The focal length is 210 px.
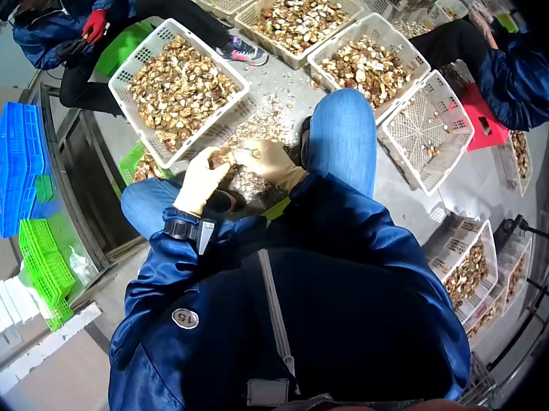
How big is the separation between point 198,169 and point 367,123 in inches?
13.14

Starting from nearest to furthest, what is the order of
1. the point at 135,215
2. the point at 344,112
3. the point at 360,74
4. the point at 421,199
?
the point at 344,112, the point at 135,215, the point at 360,74, the point at 421,199

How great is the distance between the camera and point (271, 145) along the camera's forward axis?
1.279ft

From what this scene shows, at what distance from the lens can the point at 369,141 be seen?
352mm

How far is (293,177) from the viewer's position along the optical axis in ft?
1.233

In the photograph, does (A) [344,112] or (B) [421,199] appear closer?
(A) [344,112]

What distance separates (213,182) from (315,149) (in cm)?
21.4

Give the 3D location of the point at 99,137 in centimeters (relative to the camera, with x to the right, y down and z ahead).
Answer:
(-90.0, -34.8, 77.0)

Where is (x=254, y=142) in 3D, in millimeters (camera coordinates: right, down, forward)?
(-38, -126, 407)

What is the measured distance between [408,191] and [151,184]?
38.34 inches

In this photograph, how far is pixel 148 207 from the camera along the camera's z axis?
16.68 inches

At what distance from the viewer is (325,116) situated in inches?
14.47

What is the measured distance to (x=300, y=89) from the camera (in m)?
0.779

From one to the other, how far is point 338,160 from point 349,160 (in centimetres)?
2.1

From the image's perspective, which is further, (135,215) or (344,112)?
(135,215)

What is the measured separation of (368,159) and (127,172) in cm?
97.7

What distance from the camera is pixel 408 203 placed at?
0.825m

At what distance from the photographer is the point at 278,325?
175 mm

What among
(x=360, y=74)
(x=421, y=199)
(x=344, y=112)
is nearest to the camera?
(x=344, y=112)

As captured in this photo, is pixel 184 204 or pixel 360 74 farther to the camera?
pixel 360 74

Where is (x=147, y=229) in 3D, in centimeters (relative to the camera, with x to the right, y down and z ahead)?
(-29.7, 6.0, 42.9)

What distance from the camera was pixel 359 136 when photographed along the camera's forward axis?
346mm

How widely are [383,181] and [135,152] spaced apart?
43.29 inches
